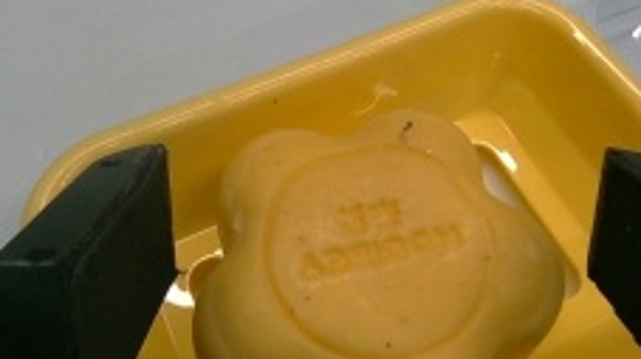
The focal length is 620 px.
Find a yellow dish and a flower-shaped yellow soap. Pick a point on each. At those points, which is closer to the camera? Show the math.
Yellow dish: at (515, 57), depth ≈ 14.9 cm
Flower-shaped yellow soap: at (374, 286), depth ≈ 9.7 cm
Compare the depths: 9.7 < 14.9
Answer: flower-shaped yellow soap
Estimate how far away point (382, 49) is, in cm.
13.5
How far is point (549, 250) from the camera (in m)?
0.103
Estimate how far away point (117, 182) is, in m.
0.084
